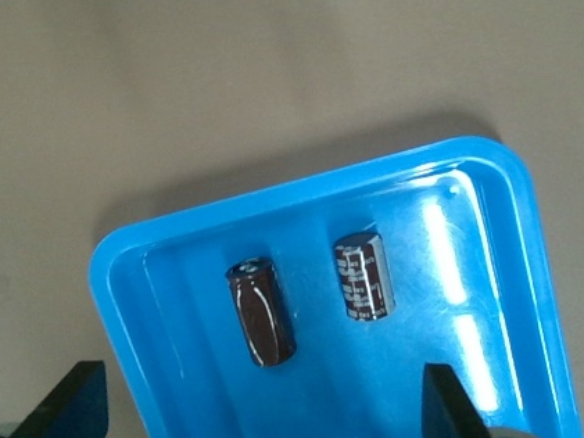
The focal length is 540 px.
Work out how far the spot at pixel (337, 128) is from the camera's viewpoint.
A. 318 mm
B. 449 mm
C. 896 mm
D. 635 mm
A
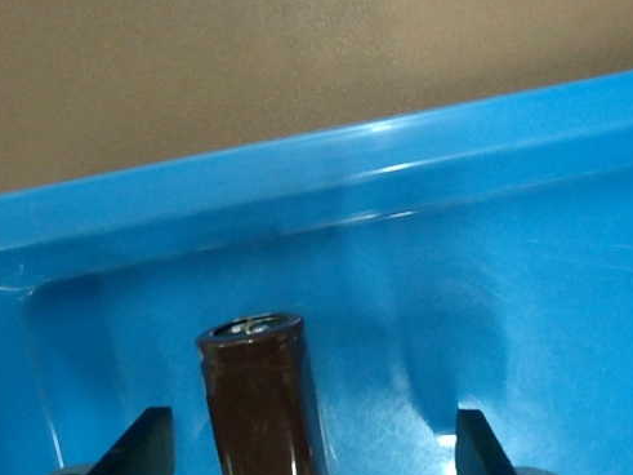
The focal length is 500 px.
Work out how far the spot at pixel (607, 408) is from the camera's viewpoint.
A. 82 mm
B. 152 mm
B
